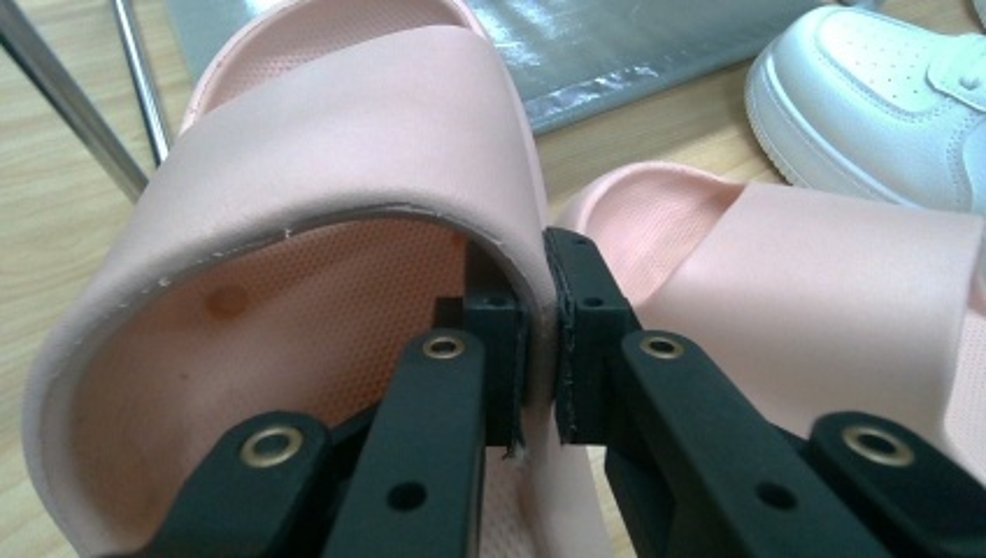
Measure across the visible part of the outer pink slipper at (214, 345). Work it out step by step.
Real size ≈ 8.4 cm
Endpoints: (31, 379), (553, 283)
Size in the image = √((553 − 31)² + (379 − 283)²) = 531 px
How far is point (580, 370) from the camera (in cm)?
8.1
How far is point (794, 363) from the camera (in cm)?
16.3
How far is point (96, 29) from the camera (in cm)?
31.7
